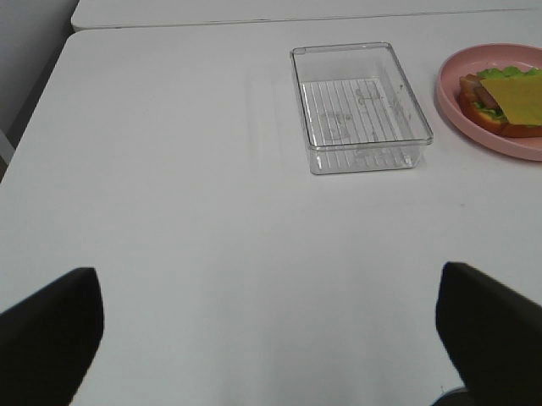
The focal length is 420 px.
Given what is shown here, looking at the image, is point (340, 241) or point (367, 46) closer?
point (340, 241)

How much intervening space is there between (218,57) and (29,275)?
38.8 cm

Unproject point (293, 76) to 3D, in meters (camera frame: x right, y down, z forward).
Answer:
(0.032, -0.144, 0.559)

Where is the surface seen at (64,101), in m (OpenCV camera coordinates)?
(-0.271, -0.110, 0.559)

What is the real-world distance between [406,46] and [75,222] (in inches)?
20.52

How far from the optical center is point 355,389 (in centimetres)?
32.2

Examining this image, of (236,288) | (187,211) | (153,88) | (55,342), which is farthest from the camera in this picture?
(153,88)

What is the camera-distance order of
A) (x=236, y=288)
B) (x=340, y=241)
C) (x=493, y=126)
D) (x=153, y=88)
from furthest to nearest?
(x=153, y=88)
(x=493, y=126)
(x=340, y=241)
(x=236, y=288)

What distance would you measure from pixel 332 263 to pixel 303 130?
188 mm

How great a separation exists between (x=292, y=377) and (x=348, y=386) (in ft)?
0.141

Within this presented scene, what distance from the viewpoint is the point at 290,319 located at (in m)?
0.360

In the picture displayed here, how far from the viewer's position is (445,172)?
47.2 cm

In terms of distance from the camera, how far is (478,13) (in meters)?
0.699

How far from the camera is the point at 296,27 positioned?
679 millimetres

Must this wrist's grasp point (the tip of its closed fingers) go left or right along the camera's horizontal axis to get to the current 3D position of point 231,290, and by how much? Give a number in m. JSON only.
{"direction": "left", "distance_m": 0.034}

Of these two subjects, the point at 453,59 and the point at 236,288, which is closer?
the point at 236,288

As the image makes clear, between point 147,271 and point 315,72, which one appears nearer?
point 147,271

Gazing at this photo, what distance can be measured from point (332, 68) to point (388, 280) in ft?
1.031

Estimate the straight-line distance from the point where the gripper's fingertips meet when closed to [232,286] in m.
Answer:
0.270

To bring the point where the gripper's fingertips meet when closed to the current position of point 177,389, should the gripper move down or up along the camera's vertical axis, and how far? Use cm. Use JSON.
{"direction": "down", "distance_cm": 12.6}

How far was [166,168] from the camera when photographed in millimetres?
479

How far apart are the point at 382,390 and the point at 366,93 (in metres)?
0.375

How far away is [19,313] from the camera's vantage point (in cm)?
9.0

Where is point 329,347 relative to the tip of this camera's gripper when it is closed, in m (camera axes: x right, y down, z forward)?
(0.050, 0.102, 0.223)

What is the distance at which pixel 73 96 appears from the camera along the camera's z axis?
0.568 m

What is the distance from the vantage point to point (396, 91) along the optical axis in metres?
0.527

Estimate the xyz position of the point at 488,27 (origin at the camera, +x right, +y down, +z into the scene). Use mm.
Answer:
(347, -249, 669)
